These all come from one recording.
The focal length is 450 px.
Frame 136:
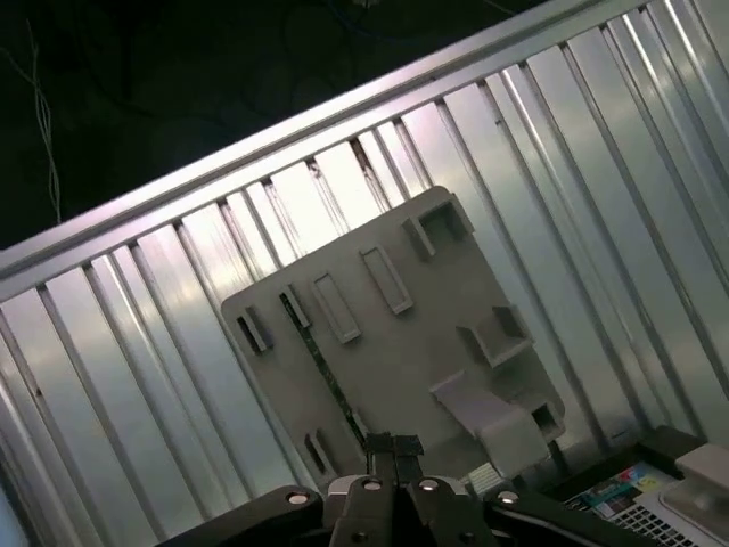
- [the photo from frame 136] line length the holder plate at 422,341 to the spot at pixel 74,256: 286 mm
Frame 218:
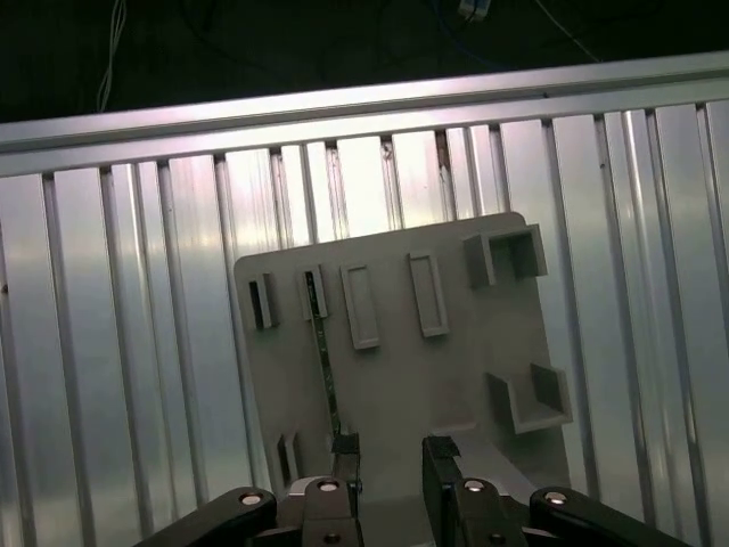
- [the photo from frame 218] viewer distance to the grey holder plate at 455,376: 312 mm
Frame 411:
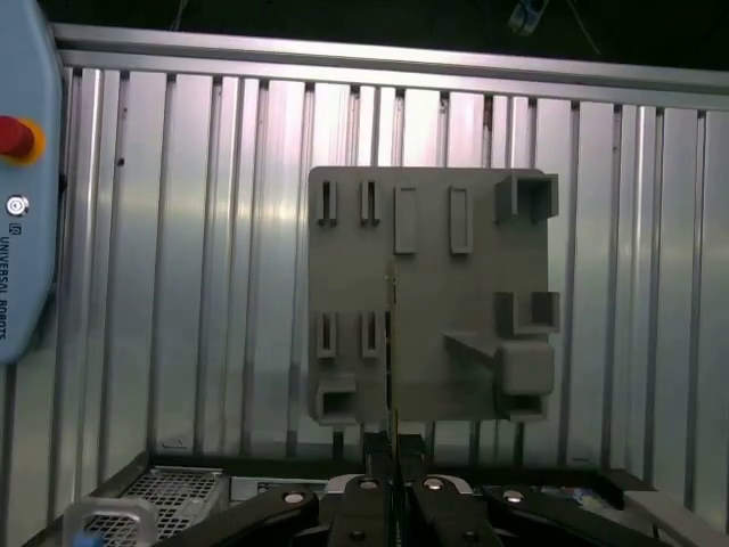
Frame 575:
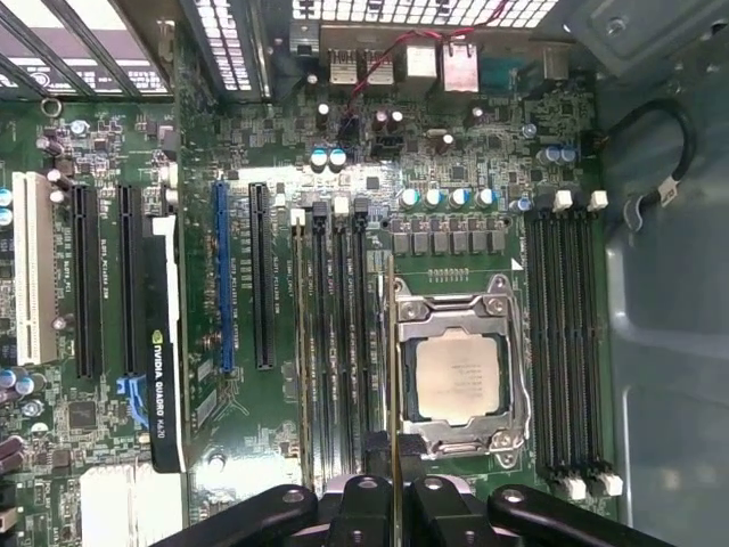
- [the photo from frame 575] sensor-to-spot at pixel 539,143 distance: 246 mm
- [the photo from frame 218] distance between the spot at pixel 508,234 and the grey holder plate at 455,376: 104 mm
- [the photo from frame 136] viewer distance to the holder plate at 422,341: 361 mm
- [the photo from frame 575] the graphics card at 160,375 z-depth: 152 mm
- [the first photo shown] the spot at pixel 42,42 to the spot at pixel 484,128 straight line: 1272 mm
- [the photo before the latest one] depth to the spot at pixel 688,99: 406 mm
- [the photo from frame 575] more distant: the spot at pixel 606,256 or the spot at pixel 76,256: The spot at pixel 606,256
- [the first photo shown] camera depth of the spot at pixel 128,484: 356 mm
